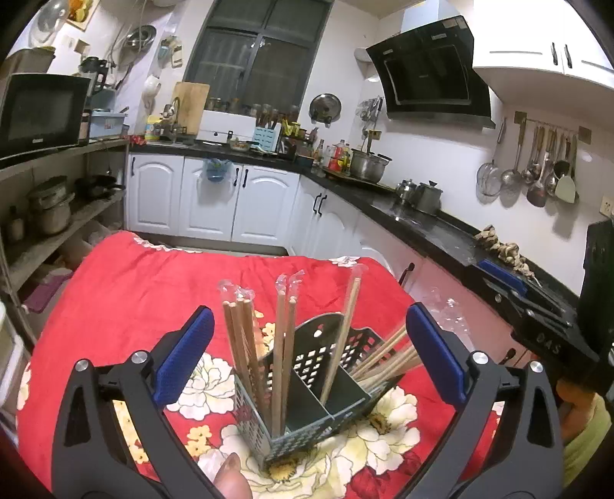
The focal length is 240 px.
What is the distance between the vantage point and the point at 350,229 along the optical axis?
3.278 feet

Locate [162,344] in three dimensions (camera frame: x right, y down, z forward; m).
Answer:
(-0.056, 0.039, 0.073)

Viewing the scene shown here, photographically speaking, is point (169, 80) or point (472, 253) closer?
point (472, 253)

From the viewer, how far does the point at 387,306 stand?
1.718ft

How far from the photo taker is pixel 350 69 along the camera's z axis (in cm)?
183.3

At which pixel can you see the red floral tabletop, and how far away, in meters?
[127,291], 0.338 meters

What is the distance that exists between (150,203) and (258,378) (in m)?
1.636

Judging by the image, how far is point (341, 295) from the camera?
518mm

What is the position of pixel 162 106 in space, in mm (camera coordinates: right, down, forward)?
(-1239, -1179, 1496)

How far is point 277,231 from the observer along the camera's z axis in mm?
1785

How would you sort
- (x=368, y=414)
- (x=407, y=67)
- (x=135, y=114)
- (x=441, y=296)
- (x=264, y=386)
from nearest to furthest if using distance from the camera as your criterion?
(x=264, y=386), (x=368, y=414), (x=441, y=296), (x=407, y=67), (x=135, y=114)

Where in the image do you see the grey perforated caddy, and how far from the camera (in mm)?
(307, 399), 193 mm

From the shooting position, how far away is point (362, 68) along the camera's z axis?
6.055ft

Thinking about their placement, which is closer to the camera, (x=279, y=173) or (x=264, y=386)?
(x=264, y=386)

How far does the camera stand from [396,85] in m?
1.249

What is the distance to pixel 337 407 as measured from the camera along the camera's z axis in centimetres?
22.3

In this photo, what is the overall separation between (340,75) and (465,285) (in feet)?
7.243

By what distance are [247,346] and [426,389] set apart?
0.331 metres

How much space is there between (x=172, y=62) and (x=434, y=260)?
2.348 metres
